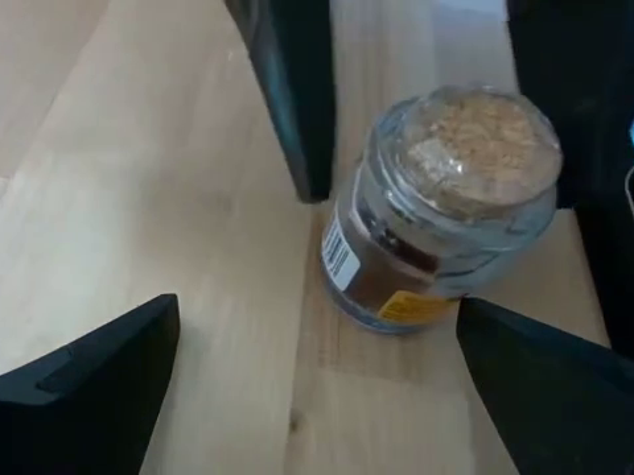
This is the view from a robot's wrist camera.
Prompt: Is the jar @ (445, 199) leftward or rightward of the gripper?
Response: right

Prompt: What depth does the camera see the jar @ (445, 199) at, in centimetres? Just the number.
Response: 7.3

